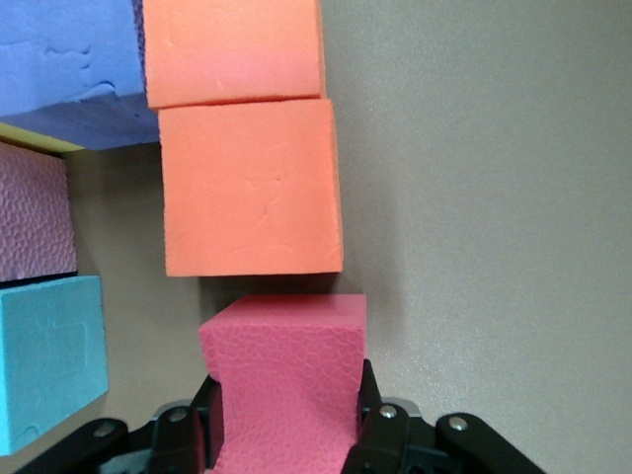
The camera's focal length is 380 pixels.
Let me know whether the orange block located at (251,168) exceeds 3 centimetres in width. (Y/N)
Y.
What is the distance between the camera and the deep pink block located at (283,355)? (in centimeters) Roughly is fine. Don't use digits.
Thirteen centimetres.
